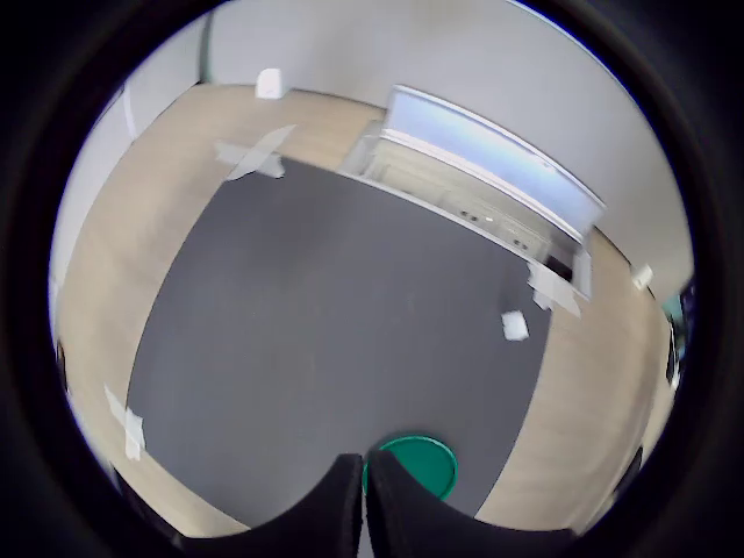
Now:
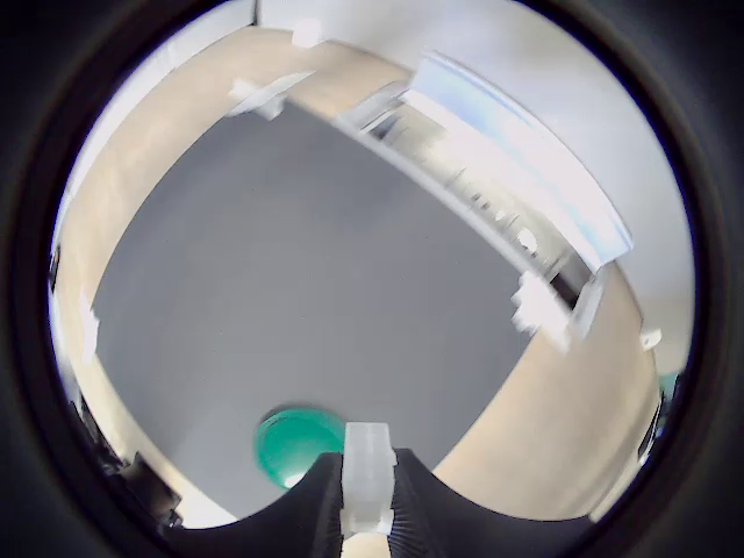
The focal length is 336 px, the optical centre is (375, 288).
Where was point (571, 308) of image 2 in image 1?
[568, 279]
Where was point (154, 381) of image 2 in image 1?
[233, 456]
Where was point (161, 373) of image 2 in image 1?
[240, 446]
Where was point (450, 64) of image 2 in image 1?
[423, 95]
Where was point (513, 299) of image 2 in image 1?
[529, 282]
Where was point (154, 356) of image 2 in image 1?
[226, 431]
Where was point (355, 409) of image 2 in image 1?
[440, 412]
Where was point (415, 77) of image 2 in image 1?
[391, 113]
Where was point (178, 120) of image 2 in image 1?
[168, 192]
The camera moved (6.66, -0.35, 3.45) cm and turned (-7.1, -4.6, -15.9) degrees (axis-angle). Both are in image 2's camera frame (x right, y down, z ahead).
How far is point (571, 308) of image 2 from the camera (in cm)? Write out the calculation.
Match in image 1: (568, 279)
Lens distortion: too large to triangulate
Depth: about 28.9 cm
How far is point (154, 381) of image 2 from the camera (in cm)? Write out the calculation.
Match in image 1: (233, 456)
Lens distortion: too large to triangulate
Depth: about 21.7 cm
